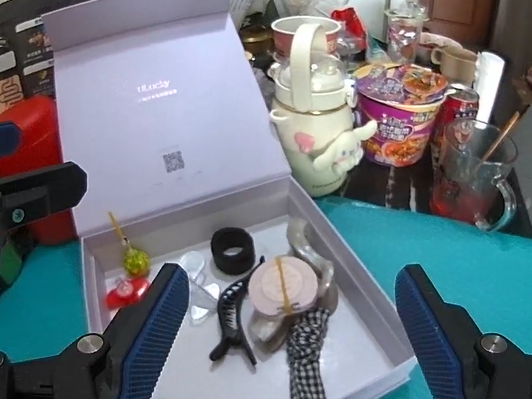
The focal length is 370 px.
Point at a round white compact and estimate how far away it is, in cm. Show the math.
Position in the image: (265, 289)
Endpoints: (248, 290), (316, 281)
Size in the image = √((316 - 248)² + (290 - 281)²) = 69 px
Real size ≈ 5.5 cm
Distance from the camera = focal length × real size / size in the image = 370 × 5.5 / 69 = 29.5 cm
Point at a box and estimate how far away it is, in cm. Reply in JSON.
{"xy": [162, 111], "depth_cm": 35.8}
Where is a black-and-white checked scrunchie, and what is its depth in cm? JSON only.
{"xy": [305, 341], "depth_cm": 25.8}
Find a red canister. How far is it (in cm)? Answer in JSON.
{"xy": [461, 104], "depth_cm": 47.8}
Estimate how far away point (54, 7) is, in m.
0.333
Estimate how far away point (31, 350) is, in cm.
25.4
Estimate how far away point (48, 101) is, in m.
0.325
